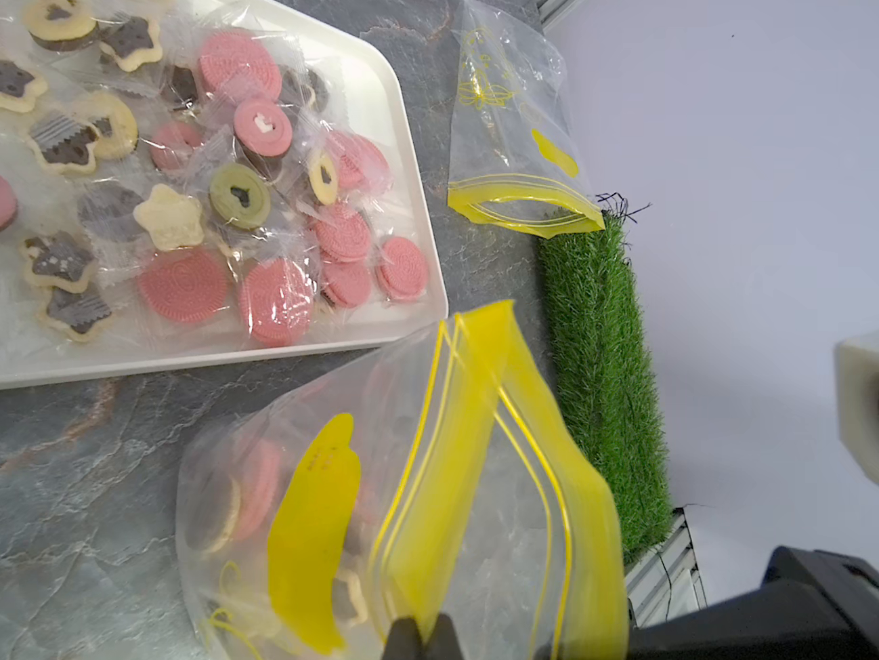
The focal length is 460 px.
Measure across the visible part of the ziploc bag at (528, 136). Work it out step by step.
Real size ≈ 20.7 cm
Edge pixels: (524, 231), (534, 30)
Size in pixels = √((534 - 524)² + (231 - 30)²) = 201 px
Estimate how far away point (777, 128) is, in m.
0.527
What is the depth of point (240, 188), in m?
0.237
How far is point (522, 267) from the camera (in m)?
0.491
